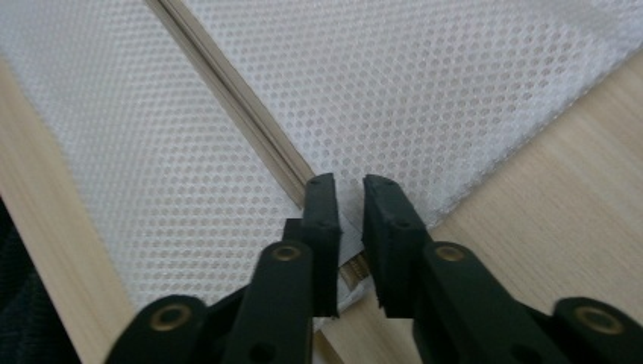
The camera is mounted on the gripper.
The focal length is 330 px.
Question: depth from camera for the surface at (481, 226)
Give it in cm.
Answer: 11.4cm

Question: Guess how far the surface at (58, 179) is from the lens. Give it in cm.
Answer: 14.8cm

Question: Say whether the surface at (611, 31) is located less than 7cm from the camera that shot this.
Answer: no

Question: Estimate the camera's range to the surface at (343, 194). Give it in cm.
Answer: 10.7cm

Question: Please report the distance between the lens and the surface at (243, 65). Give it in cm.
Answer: 14.0cm

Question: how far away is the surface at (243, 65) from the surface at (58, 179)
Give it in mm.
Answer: 99mm

